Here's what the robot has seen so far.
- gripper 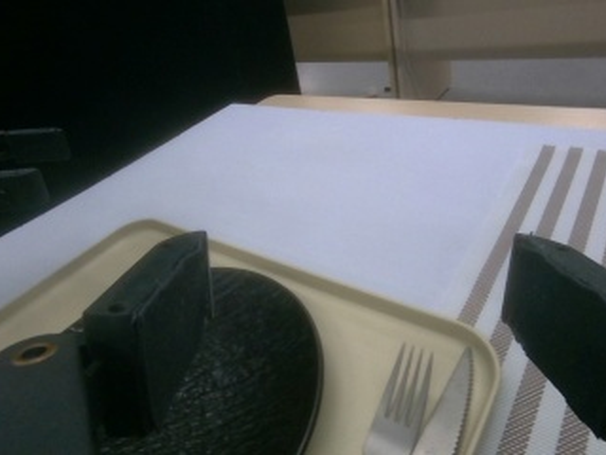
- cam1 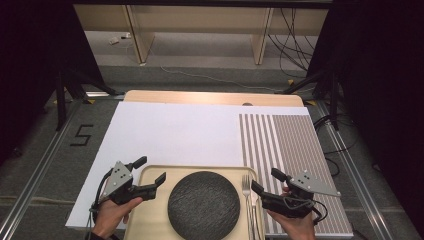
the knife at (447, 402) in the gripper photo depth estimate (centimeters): 21.2
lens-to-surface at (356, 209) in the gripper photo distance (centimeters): 38.6
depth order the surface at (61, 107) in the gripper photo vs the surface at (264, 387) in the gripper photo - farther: surface at (61, 107) in the gripper photo
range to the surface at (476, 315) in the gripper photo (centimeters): 26.0
